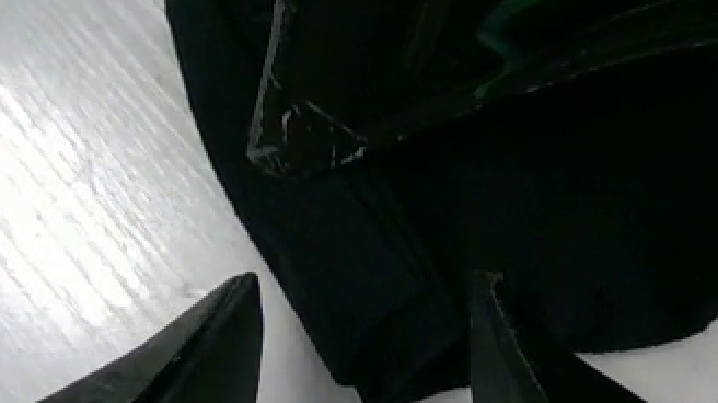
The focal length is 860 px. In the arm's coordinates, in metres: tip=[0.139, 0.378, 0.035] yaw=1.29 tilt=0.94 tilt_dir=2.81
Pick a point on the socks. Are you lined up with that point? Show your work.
Socks: pixel (355, 266)
Going straight down, the gripper lands at: (358, 293)
Error right in the image ≈ 0.000 m
Error up in the image ≈ 0.005 m
Image right, in the arm's axes = (cos(yaw), sin(yaw)) = (cos(1.29), sin(1.29)) = (0.277, 0.961)
Image up, in the arm's axes = (-sin(yaw), cos(yaw)) = (-0.961, 0.277)
Move = error right × image right + error up × image up = 0.000 × (0.277, 0.961) + 0.005 × (-0.961, 0.277) = (-0.005, 0.001) m
New position = tip + move = (0.139, 0.378) + (-0.005, 0.001) = (0.134, 0.379) m
Distance to move = √((-0.005)² + 0.001²) = 0.005 m
Lined up (within 0.02 m)? 0.005 < 0.02, so yes
